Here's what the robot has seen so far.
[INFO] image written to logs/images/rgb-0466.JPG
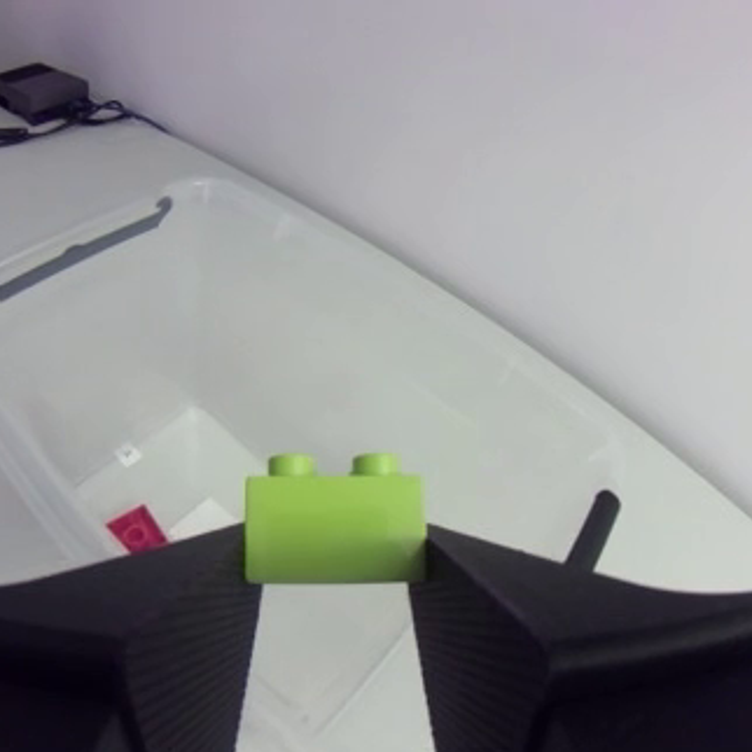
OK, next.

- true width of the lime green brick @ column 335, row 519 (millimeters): 18
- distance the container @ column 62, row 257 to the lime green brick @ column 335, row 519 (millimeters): 231
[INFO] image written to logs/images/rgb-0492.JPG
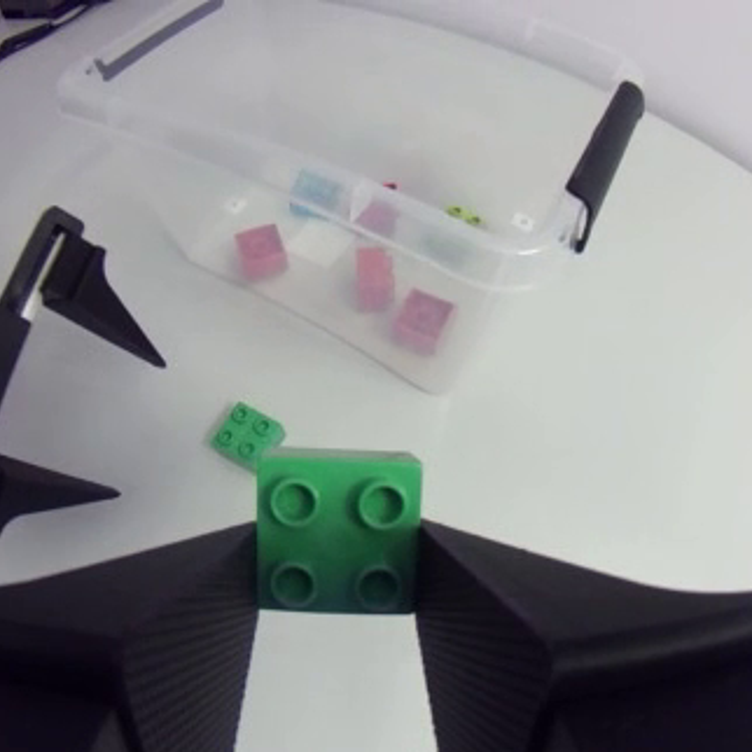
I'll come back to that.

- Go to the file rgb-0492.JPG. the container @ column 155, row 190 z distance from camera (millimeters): 306
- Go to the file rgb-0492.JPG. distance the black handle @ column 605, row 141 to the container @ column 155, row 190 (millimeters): 261
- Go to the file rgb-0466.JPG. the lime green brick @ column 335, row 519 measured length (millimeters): 30
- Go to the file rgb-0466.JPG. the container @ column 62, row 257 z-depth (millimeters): 242
